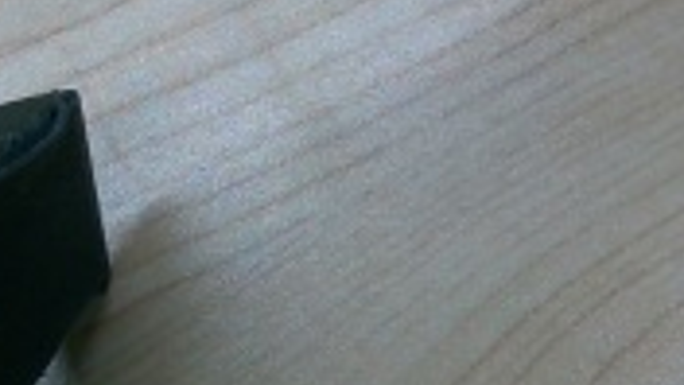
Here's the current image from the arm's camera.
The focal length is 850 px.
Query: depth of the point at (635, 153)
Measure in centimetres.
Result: 9.9 cm
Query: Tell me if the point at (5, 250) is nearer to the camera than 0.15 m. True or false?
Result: True
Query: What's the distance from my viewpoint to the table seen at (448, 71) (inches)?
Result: 4.1 in
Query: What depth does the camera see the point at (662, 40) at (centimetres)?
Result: 10.4 cm
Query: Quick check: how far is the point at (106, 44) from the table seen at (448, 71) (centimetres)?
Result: 4.4 cm
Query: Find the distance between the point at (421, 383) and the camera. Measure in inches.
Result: 3.7 in
